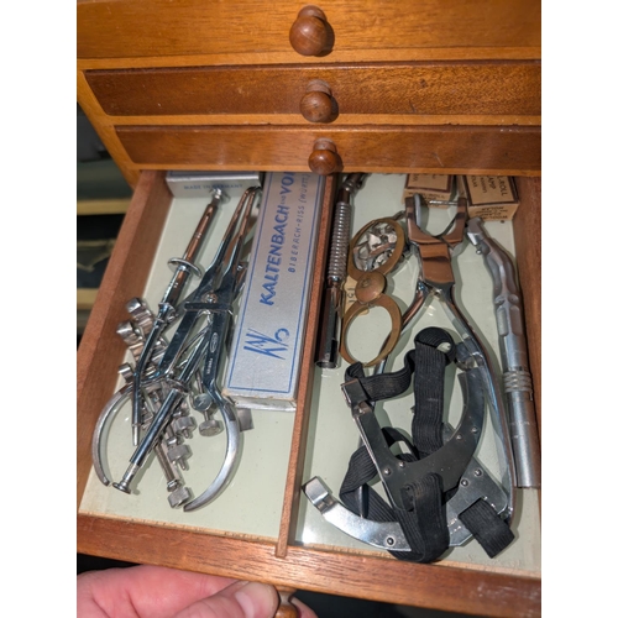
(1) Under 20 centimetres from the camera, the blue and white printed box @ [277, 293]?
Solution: no
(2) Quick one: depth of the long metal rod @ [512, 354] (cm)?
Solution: 42
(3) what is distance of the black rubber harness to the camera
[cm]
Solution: 40
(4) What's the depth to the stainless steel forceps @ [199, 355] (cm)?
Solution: 43
